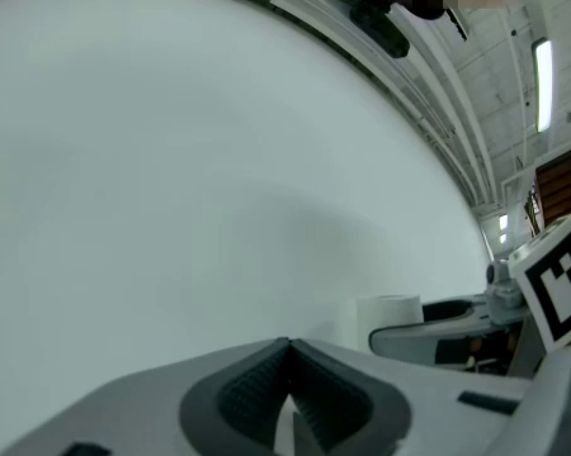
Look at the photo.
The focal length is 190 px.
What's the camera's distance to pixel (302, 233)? Roughly 219mm.
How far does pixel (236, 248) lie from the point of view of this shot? Roughly 172mm.
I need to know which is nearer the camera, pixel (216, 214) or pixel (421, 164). Pixel (216, 214).
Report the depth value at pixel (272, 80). Roughly 327mm.
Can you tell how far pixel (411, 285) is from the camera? Roughly 319mm.
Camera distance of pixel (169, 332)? Roughly 118mm.
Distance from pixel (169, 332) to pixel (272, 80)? Roughly 424mm.
